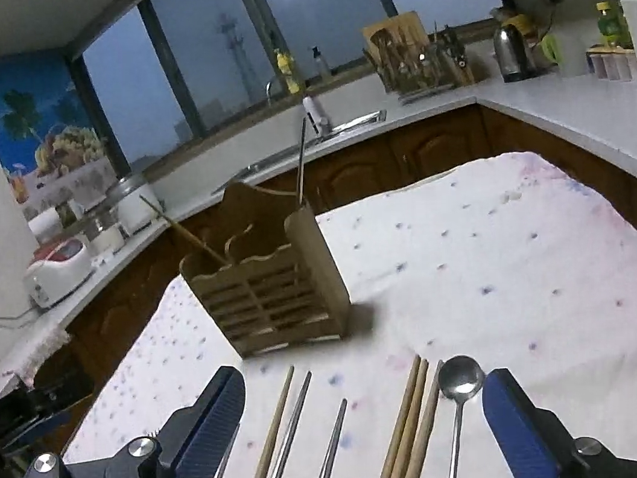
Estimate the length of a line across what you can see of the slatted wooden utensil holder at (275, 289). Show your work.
True size ≈ 17.8 cm
Opposite edges: (224, 193), (292, 343)
Size in the image = sqrt((292 - 224)^2 + (343 - 193)^2) = 165 px
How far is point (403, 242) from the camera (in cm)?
49.3
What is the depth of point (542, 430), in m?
0.078
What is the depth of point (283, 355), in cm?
38.1
